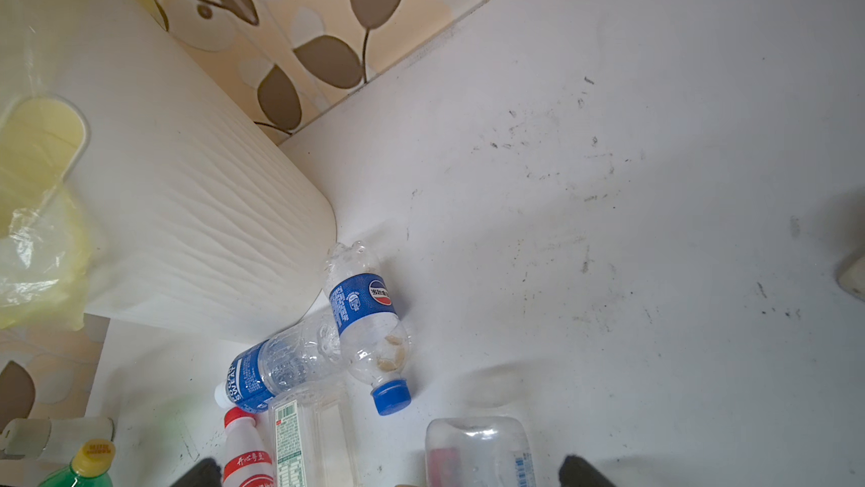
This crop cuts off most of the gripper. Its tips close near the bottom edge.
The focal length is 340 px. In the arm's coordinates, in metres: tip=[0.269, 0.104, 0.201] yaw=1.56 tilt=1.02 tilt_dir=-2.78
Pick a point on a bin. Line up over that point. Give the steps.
Bin: pixel (187, 225)
Where the gripper would land: (508, 472)
Error right in the picture: about -0.195 m
Error up in the picture: about 0.161 m
Picture right, in the arm's axes = (cos(yaw), sin(yaw)) = (cos(1.56), sin(1.56)) = (0.011, 1.000)
Picture up, in the arm's axes = (-sin(yaw), cos(yaw)) = (-1.000, 0.011)
Move = error right * picture right + error up * picture up = -0.195 * (0.011, 1.000) + 0.161 * (-1.000, 0.011) = (-0.163, -0.193) m
Target = tip + move = (0.269, 0.104) + (-0.163, -0.193) = (0.106, -0.089) m
Length of the move = sqrt((-0.163)^2 + (-0.193)^2) = 0.253 m
Already lined up (within 0.02 m)? 0.253 >= 0.02, so no
